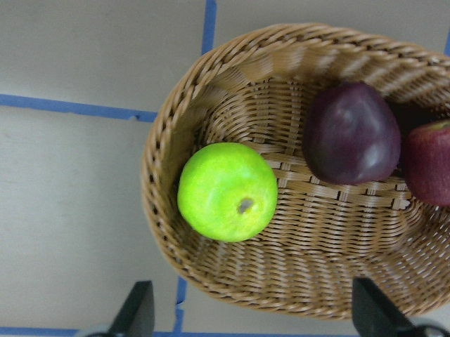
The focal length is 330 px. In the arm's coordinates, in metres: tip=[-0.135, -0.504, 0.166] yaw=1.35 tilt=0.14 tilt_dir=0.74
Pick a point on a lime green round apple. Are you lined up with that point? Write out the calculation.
Lime green round apple: at (228, 187)
Spot straight below the gripper: (227, 220)
Offset right in the image ≈ 0.001 m
Offset up in the image ≈ 0.026 m
Image right, in the arm's axes = (cos(yaw), sin(yaw)) = (cos(1.35), sin(1.35)) = (0.219, 0.976)
Image up, in the arm's axes = (-sin(yaw), cos(yaw)) = (-0.976, 0.219)
Move = offset right · image right + offset up · image up = 0.001 · (0.219, 0.976) + 0.026 · (-0.976, 0.219) = (-0.025, 0.007) m
Goal = tip + move = (-0.135, -0.504) + (-0.025, 0.007) = (-0.160, -0.497) m
Distance to move = √((-0.025)² + 0.007²) = 0.026 m
Lined up (within 0.02 m)? 0.026 ≥ 0.02, so no
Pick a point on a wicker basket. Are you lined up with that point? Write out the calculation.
Wicker basket: at (247, 93)
Spot straight below the gripper: (227, 220)
Offset right in the image ≈ 0.026 m
Offset up in the image ≈ 0.098 m
Image right, in the arm's axes = (cos(yaw), sin(yaw)) = (cos(1.35), sin(1.35)) = (0.219, 0.976)
Image up, in the arm's axes = (-sin(yaw), cos(yaw)) = (-0.976, 0.219)
Move = offset right · image right + offset up · image up = 0.026 · (0.219, 0.976) + 0.098 · (-0.976, 0.219) = (-0.090, 0.047) m
Goal = tip + move = (-0.135, -0.504) + (-0.090, 0.047) = (-0.225, -0.457) m
Distance to move = √((-0.090)² + 0.047²) = 0.102 m
Lined up (within 0.02 m)? 0.102 ≥ 0.02, so no
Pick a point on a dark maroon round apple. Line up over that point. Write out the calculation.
Dark maroon round apple: at (352, 131)
Spot straight below the gripper: (227, 220)
Offset right in the image ≈ 0.096 m
Offset up in the image ≈ 0.066 m
Image right, in the arm's axes = (cos(yaw), sin(yaw)) = (cos(1.35), sin(1.35)) = (0.219, 0.976)
Image up, in the arm's axes = (-sin(yaw), cos(yaw)) = (-0.976, 0.219)
Move = offset right · image right + offset up · image up = 0.096 · (0.219, 0.976) + 0.066 · (-0.976, 0.219) = (-0.043, 0.108) m
Goal = tip + move = (-0.135, -0.504) + (-0.043, 0.108) = (-0.178, -0.396) m
Distance to move = √((-0.043)² + 0.108²) = 0.116 m
Lined up before the move (within 0.02 m)? 0.116 ≥ 0.02, so no
